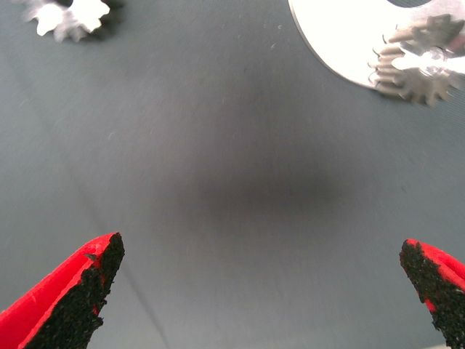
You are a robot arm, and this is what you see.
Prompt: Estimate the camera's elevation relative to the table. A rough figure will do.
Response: It's 7 in up.

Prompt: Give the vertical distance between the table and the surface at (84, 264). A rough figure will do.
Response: Its height is 5 in.

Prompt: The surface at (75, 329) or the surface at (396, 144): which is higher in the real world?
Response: The surface at (75, 329) is higher.

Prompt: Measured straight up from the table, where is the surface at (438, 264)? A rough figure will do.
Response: Its height is 5 in.

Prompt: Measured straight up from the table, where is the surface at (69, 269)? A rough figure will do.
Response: It's 5 in up.

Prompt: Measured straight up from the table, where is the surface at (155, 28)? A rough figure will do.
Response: It's 0 in up.

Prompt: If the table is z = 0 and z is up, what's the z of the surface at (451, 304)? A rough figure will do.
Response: Its height is 5 in.

